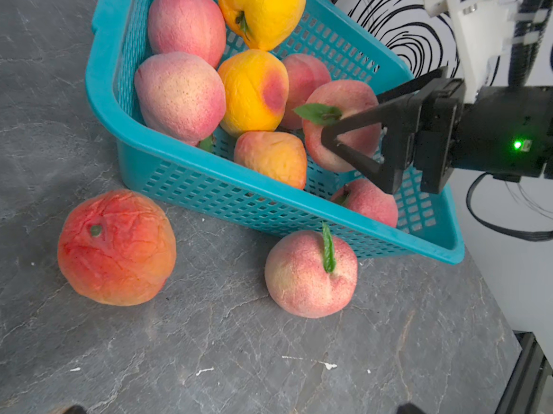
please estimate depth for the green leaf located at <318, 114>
30.4 centimeters
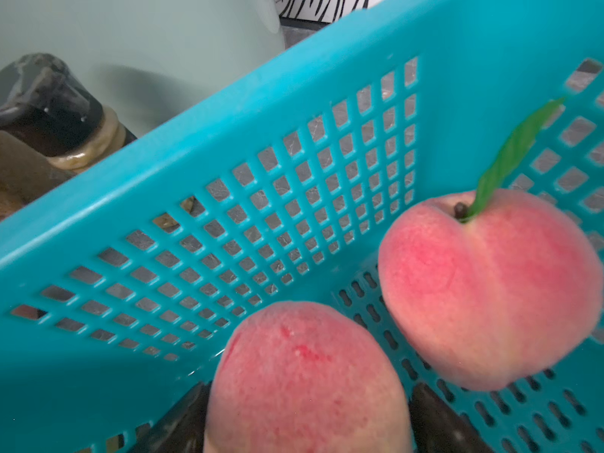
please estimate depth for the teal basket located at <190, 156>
8.1 centimeters
